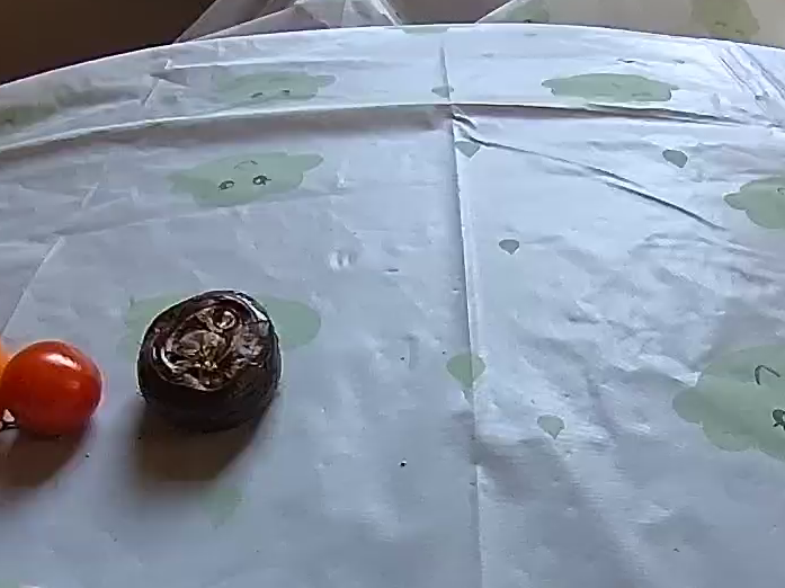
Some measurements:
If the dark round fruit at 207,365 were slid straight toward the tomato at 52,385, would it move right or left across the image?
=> left
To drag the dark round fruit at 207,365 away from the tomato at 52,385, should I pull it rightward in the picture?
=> yes
